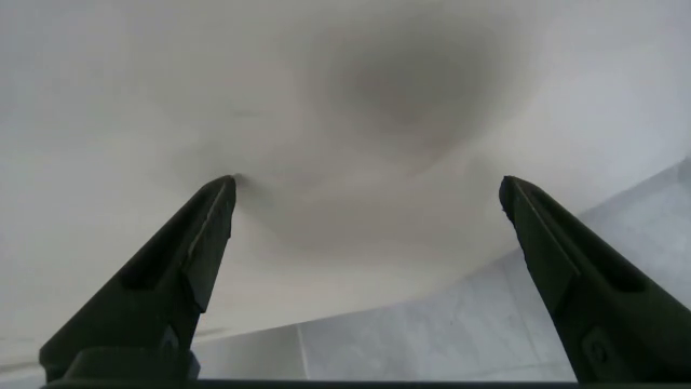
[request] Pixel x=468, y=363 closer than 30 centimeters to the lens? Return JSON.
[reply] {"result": false}
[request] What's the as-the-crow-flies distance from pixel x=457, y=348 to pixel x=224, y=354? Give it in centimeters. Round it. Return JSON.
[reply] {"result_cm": 48}
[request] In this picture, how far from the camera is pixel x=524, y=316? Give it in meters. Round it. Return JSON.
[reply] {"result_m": 0.62}
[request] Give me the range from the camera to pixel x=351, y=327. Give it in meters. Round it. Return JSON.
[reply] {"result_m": 0.84}
